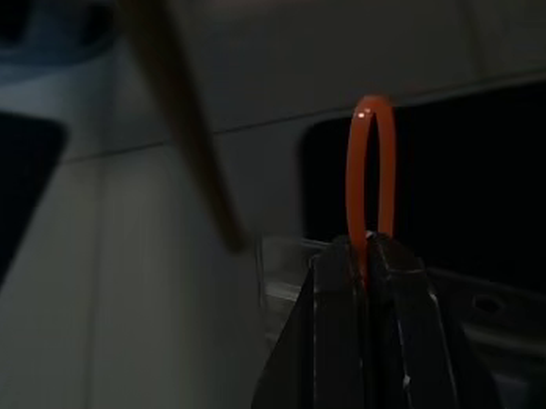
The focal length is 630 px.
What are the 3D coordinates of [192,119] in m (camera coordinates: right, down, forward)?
(-0.082, -0.087, 0.648)

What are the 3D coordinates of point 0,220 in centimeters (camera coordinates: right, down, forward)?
(-41.1, 2.3, 97.9)

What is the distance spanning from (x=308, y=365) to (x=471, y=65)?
840 mm

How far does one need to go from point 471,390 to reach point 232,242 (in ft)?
2.482

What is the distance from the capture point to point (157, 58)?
22.00 inches

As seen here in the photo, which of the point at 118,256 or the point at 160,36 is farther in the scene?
the point at 118,256

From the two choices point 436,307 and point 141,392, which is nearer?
point 436,307

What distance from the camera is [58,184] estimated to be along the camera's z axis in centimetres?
97.0

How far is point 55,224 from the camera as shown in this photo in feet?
3.100

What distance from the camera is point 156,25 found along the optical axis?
54.8 centimetres

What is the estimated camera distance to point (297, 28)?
3.101 ft

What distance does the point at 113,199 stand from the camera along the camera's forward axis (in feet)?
3.041

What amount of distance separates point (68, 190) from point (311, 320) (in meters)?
0.929

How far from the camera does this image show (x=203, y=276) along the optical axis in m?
0.849

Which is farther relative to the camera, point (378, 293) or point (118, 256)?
point (118, 256)

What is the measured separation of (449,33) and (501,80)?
10.6cm

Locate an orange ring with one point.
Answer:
[371,168]

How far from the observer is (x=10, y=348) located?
0.899m
